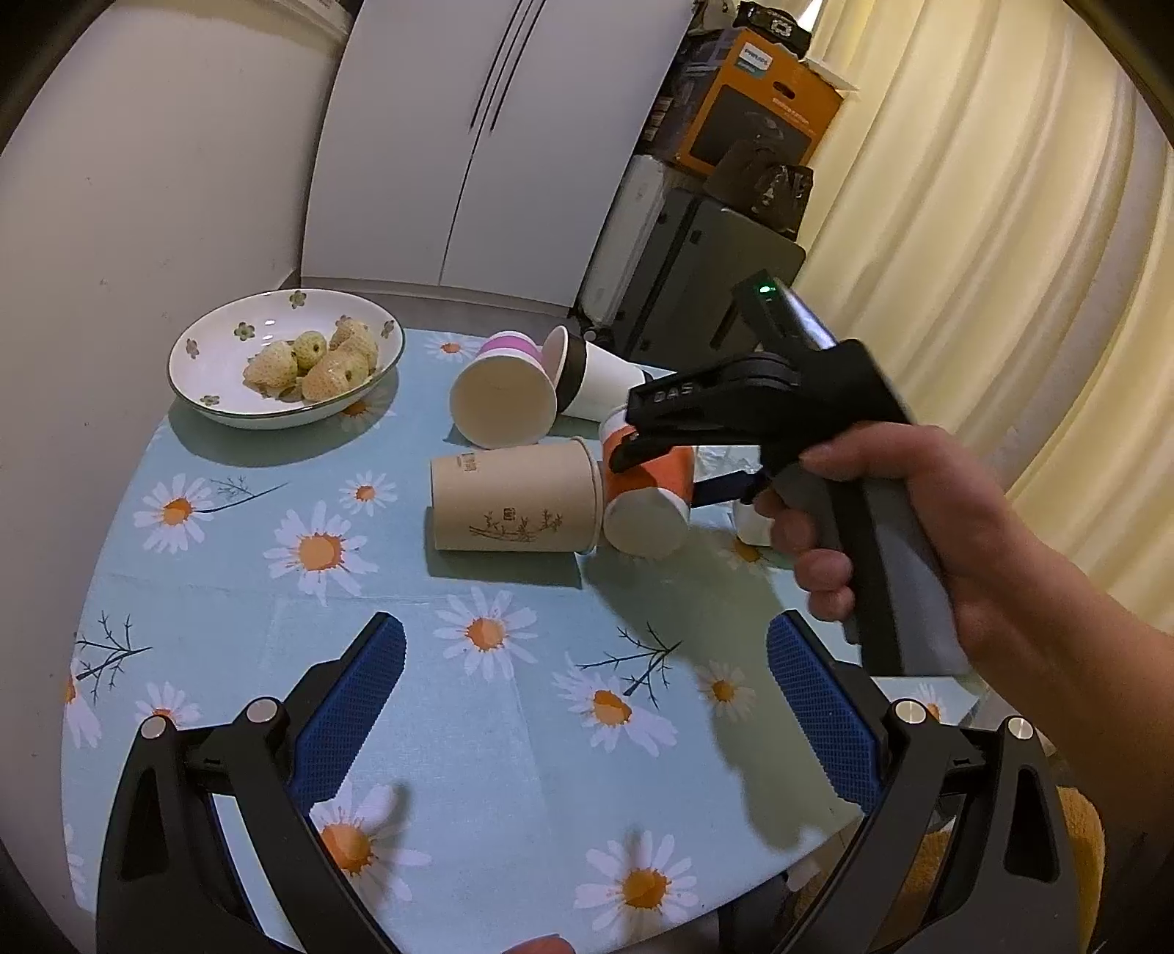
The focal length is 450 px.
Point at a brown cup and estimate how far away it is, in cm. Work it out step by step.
Position in the image: (536, 498)
Edges: (432, 498), (602, 494)
Size in pixels = √((602 − 432)² + (498 − 494)²) = 170 px
True size ≈ 8.8 cm
Distance from the camera = focal length × true size / size in pixels = 450 × 8.8 / 170 = 23.3 cm
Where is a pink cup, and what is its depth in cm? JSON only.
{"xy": [503, 402], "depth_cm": 30.5}
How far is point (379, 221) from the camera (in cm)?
114.8
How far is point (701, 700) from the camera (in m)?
0.236
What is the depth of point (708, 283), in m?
1.111
